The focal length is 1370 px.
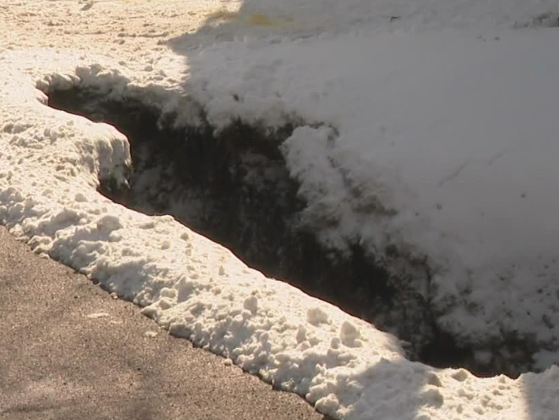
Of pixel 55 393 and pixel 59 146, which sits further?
pixel 59 146

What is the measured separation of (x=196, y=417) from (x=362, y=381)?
1.94ft

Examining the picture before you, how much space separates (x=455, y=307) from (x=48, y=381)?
2.81 m

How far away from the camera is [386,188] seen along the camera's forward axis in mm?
7488

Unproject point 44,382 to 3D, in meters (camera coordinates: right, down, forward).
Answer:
(-0.84, 0.62, 4.88)

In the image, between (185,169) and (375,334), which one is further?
(185,169)

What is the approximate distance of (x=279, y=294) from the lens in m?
5.53

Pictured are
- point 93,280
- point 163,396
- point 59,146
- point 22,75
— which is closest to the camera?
point 163,396

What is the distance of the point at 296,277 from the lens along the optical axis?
770 cm

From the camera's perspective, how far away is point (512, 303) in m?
6.99

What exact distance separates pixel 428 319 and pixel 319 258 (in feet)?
2.60

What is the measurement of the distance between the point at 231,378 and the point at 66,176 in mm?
2357

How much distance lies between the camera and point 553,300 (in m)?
6.92

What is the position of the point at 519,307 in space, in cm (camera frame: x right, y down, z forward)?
(123, 50, 697)

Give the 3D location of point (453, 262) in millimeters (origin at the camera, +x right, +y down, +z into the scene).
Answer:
(917, 277, 7166)

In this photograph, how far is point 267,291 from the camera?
18.2ft

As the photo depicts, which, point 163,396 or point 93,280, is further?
point 93,280

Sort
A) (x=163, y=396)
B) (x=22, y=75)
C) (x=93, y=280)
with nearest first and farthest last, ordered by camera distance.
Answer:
(x=163, y=396), (x=93, y=280), (x=22, y=75)

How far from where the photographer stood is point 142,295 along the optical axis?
5.59 metres

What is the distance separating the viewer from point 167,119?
8477mm

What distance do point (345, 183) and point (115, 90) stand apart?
1.88 m

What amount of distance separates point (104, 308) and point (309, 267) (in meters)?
2.30

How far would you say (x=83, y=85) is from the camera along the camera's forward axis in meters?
8.79
